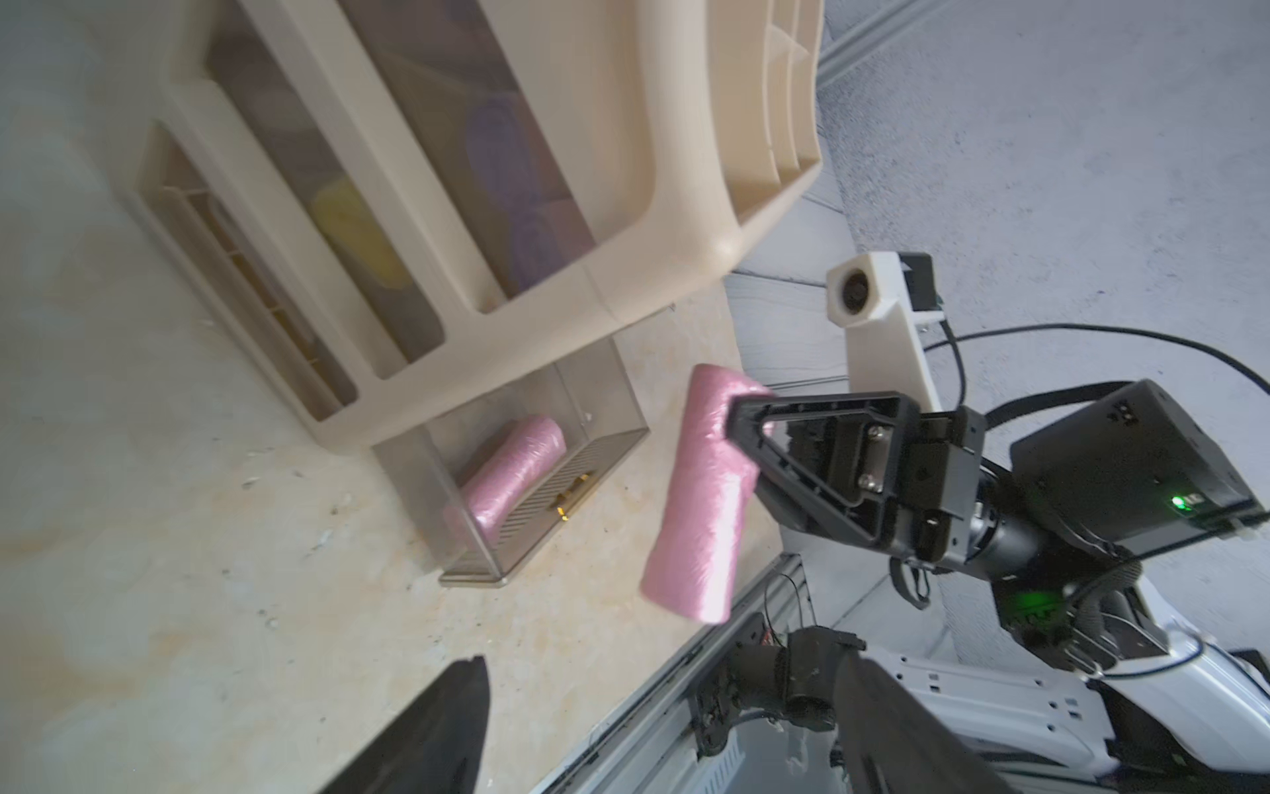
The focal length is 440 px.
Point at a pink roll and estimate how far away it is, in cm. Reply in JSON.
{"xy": [712, 541], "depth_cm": 17.9}
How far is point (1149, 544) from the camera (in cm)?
19.7
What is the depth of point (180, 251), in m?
0.204
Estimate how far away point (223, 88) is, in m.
0.158
